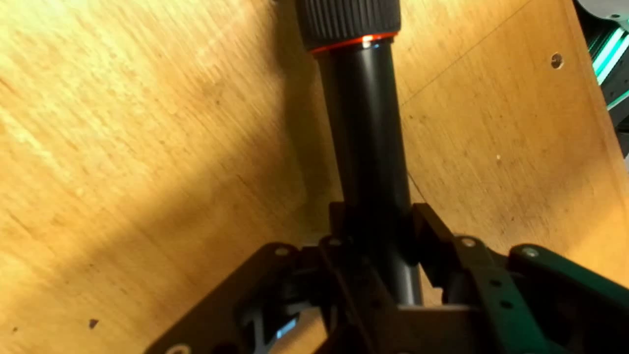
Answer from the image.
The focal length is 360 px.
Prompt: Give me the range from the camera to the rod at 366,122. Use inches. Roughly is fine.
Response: around 5 inches

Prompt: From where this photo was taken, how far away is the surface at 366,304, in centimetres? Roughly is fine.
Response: around 9 centimetres

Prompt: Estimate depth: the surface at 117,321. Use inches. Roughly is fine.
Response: around 6 inches

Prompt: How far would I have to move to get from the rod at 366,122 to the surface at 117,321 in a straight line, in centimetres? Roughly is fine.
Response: around 14 centimetres

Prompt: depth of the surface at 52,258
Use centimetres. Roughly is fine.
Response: around 15 centimetres

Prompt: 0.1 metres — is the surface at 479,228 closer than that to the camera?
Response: no

